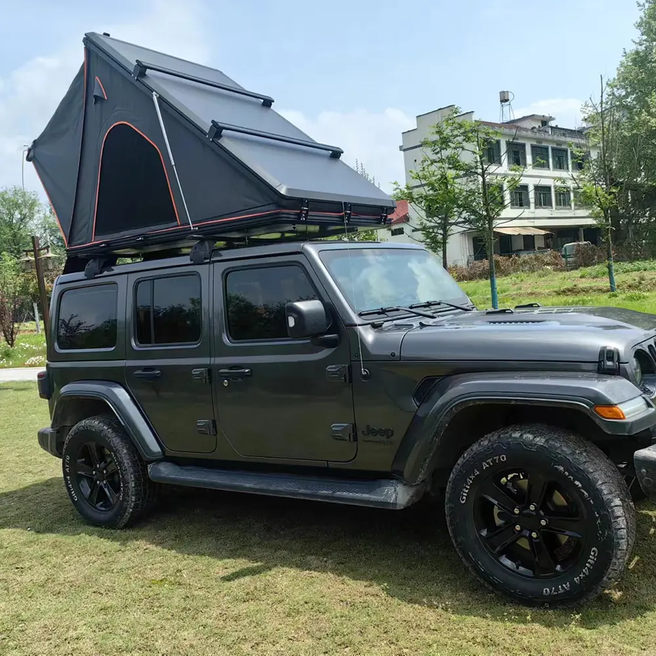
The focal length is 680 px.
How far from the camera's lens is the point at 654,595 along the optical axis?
10.9 ft

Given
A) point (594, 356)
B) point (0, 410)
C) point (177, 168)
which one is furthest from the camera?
point (0, 410)

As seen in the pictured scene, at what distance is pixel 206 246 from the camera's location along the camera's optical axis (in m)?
4.73

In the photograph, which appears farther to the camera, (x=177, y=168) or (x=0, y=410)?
(x=0, y=410)

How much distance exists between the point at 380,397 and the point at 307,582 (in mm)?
1139

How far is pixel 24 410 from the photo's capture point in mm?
11320

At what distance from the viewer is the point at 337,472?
4.16 m

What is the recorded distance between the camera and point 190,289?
15.8ft

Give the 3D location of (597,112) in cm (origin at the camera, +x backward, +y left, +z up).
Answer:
(-2095, -836, 667)

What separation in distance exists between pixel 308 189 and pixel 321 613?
2577mm

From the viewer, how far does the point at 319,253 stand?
14.0 ft

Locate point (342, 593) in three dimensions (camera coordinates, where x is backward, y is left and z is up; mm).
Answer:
(-3695, -81, -1449)

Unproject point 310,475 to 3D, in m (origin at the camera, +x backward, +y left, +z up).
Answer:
(-4.27, 0.11, -0.93)

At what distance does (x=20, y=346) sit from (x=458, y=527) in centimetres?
2263

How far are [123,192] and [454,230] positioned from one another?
37.1 metres

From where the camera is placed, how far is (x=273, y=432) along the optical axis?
4309 millimetres

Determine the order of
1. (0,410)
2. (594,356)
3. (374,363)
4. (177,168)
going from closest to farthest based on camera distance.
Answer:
1. (594,356)
2. (374,363)
3. (177,168)
4. (0,410)

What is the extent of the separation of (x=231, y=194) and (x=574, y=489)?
2.74 meters

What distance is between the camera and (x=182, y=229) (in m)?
4.73

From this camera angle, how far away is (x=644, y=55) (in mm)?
38406

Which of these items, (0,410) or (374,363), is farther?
(0,410)

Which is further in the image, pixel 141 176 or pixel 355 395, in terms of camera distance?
pixel 141 176

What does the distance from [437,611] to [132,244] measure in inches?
131
